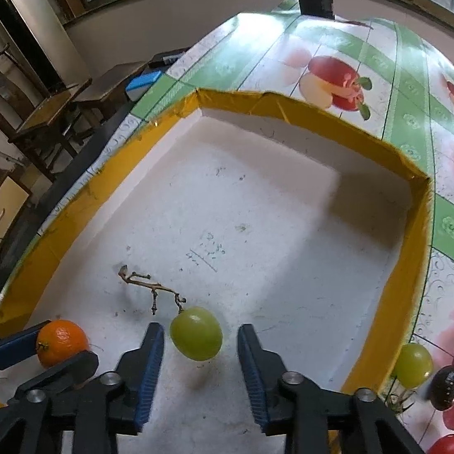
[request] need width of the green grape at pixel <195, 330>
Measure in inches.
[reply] 0.9 inches.
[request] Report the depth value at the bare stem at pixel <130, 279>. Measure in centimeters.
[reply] 16.0 centimeters.
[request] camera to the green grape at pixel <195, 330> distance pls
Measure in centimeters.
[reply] 11.0 centimeters.
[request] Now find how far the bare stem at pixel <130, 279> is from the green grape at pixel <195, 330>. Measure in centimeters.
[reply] 6.9 centimeters.
